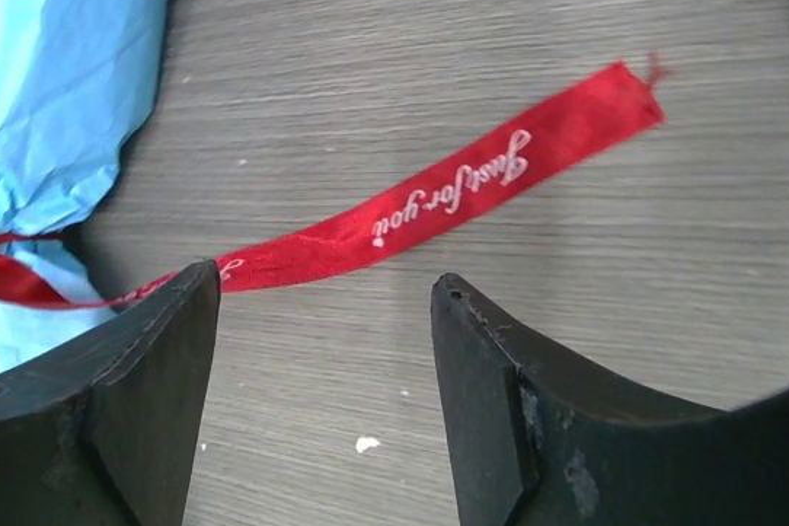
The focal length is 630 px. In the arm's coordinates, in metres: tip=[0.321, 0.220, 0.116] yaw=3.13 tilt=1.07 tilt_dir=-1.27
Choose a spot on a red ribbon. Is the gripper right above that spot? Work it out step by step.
Red ribbon: at (594, 115)
Going straight down, the gripper lands at: (456, 284)
Offset right in the picture ≈ 0.051 m
Offset up in the picture ≈ 0.059 m
Picture right, in the arm's axes = (cos(yaw), sin(yaw)) = (cos(3.13), sin(3.13)) = (-1.000, 0.012)
Picture up, in the arm's axes = (-sin(yaw), cos(yaw)) = (-0.012, -1.000)
Move = offset right × picture right + offset up × picture up = 0.051 × (-1.000, 0.012) + 0.059 × (-0.012, -1.000) = (-0.052, -0.058) m
New position = tip + move = (0.321, 0.220) + (-0.052, -0.058) = (0.269, 0.162) m
Distance to move = √((-0.052)² + (-0.058)²) = 0.078 m
Lined up (within 0.02 m)? 0.078 ≥ 0.02, so no
